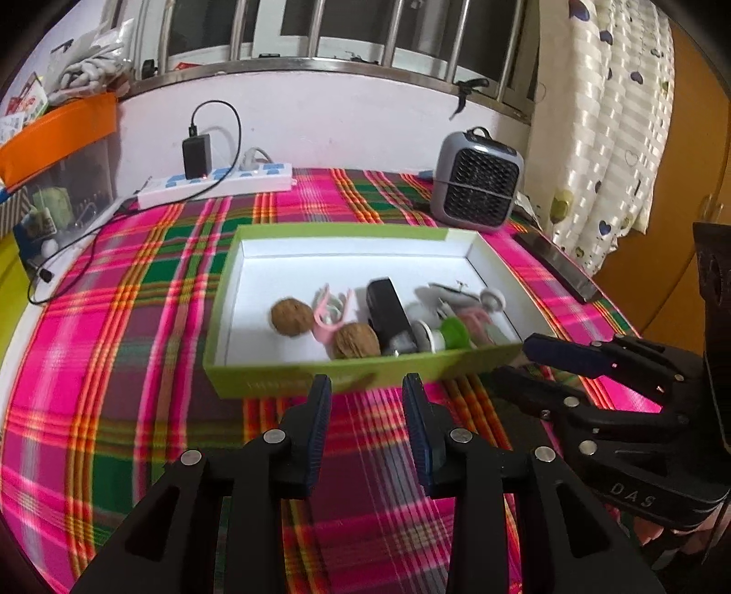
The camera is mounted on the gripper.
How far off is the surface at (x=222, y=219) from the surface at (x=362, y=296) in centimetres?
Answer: 21.5cm
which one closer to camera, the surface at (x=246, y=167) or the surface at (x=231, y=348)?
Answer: the surface at (x=231, y=348)
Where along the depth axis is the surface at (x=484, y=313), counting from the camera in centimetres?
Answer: 20.8cm
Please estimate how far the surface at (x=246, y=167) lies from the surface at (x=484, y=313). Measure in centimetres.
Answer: 39.2cm
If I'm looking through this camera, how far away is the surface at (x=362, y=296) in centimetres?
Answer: 23.2cm
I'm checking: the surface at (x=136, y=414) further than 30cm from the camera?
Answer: no
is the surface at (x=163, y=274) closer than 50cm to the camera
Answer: yes
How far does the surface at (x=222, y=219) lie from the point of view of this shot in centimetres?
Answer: 30.4cm
